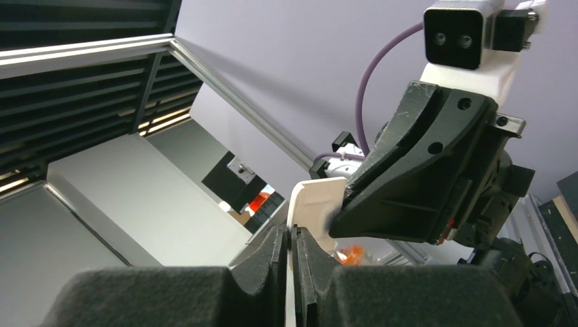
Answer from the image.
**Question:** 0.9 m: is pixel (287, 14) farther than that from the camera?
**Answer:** No.

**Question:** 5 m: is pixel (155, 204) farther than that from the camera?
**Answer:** No.

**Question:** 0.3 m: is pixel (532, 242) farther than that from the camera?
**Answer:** Yes.

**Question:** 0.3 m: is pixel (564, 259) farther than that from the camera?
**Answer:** Yes.

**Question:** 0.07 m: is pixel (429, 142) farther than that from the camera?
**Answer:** Yes.

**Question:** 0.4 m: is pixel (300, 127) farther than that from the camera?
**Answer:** Yes.

